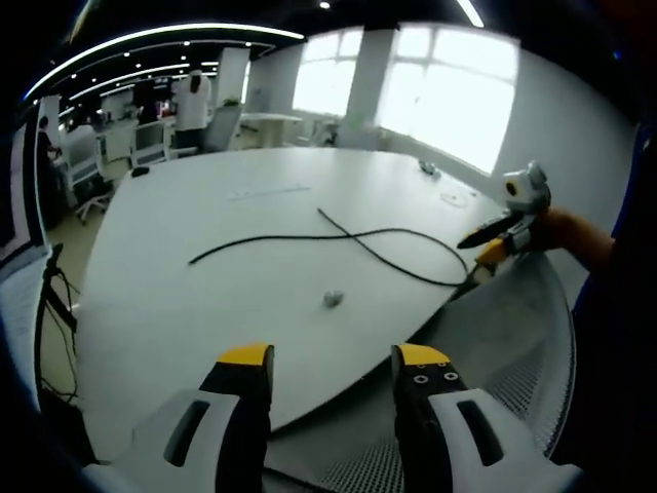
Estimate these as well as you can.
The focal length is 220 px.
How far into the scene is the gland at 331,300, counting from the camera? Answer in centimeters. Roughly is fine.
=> Around 36 centimeters.
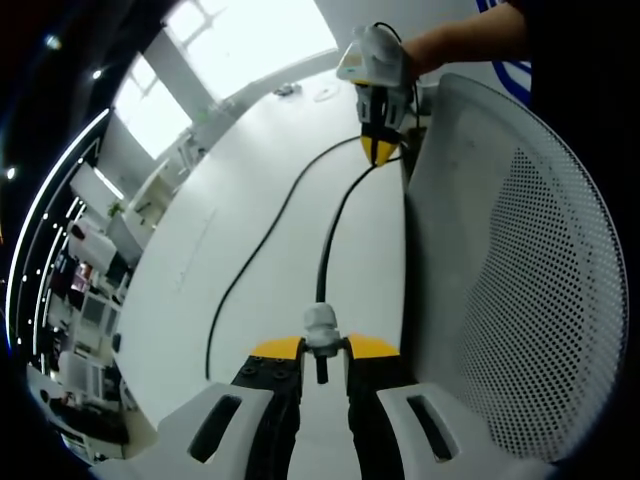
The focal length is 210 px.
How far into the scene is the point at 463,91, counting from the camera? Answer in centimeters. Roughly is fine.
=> Around 16 centimeters.
